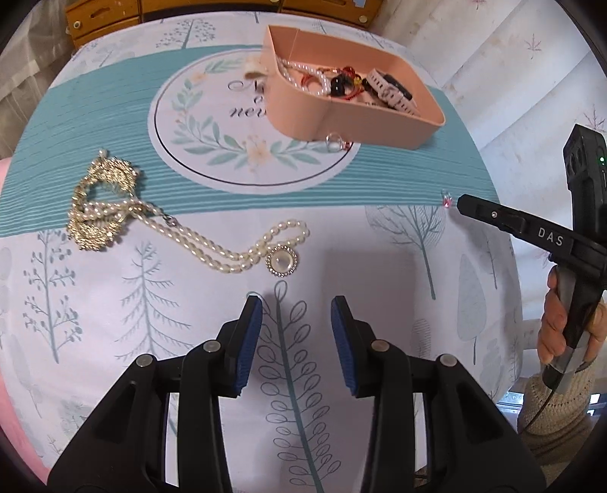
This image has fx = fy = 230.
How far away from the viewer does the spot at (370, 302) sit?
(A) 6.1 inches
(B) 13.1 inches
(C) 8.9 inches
A

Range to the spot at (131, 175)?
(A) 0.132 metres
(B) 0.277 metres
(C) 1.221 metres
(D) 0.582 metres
A

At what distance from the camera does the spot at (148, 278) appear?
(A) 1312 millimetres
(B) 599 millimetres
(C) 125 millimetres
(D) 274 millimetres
C

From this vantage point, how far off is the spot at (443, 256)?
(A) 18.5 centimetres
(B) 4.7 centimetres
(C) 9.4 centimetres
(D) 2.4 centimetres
A

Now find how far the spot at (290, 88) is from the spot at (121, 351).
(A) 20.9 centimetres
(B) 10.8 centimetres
A

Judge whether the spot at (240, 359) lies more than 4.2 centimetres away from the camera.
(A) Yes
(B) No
A

